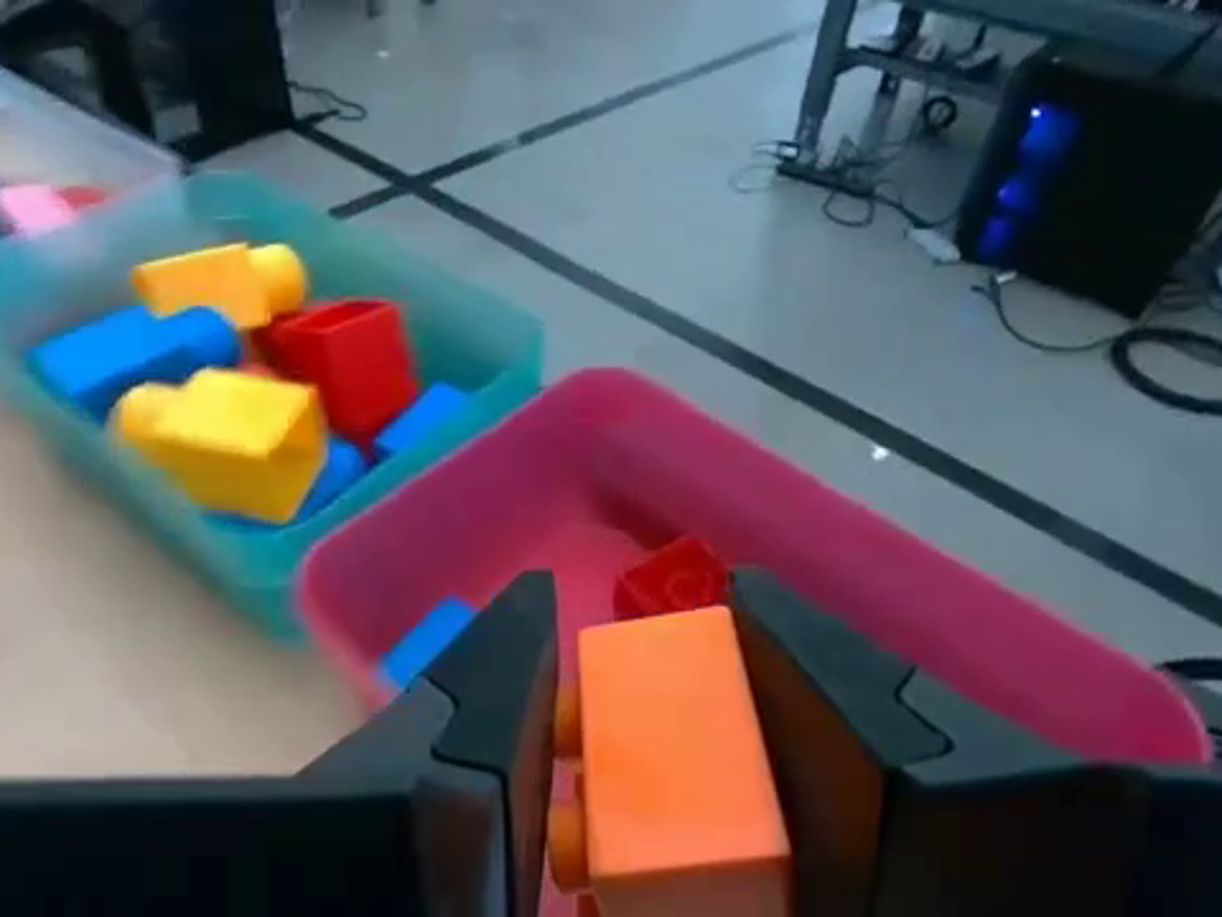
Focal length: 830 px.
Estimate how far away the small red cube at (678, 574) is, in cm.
25.9
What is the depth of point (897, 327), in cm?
185.1
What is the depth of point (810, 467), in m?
1.524
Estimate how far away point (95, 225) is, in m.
0.315
